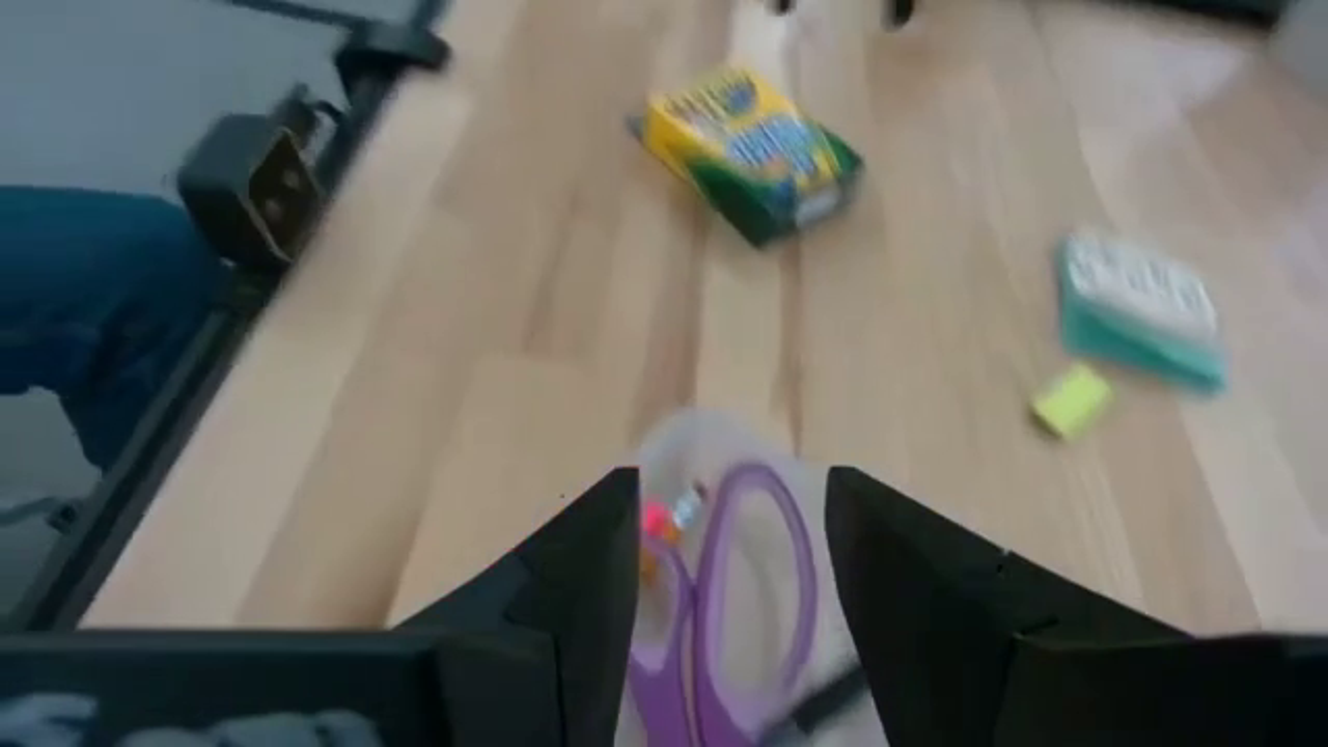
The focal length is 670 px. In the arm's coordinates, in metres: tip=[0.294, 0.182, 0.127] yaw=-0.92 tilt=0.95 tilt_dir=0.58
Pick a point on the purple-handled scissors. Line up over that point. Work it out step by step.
Purple-handled scissors: pixel (735, 714)
Spot straight below the gripper: (665, 646)
Gap right in the image: about 0.022 m
Gap up in the image: about -0.019 m
Image right, in the arm's axes = (cos(yaw), sin(yaw)) = (cos(-0.92), sin(-0.92)) = (0.606, -0.796)
Image up, in the arm's axes = (-sin(yaw), cos(yaw)) = (0.796, 0.606)
Move = gap right * image right + gap up * image up = 0.022 * (0.606, -0.796) + (-0.019) * (0.796, 0.606) = (-0.002, -0.029) m
Goal = tip + move = (0.294, 0.182) + (-0.002, -0.029) = (0.292, 0.153) m
Length of the move = sqrt((-0.002)^2 + (-0.029)^2) = 0.029 m
Lined up before moving (within 0.02 m)? 0.029 >= 0.02, so no
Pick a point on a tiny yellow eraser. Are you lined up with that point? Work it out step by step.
Tiny yellow eraser: pixel (1067, 407)
Spot straight below the gripper: (665, 646)
Gap right in the image: about 0.185 m
Gap up in the image: about 0.111 m
Image right, in the arm's axes = (cos(yaw), sin(yaw)) = (cos(-0.92), sin(-0.92)) = (0.606, -0.796)
Image up, in the arm's axes = (-sin(yaw), cos(yaw)) = (0.796, 0.606)
Move = gap right * image right + gap up * image up = 0.185 * (0.606, -0.796) + 0.111 * (0.796, 0.606) = (0.200, -0.080) m
Goal = tip + move = (0.294, 0.182) + (0.200, -0.080) = (0.494, 0.102) m
Length of the move = sqrt(0.200^2 + (-0.080)^2) = 0.215 m
Lined up (within 0.02 m)? 0.215 >= 0.02, so no
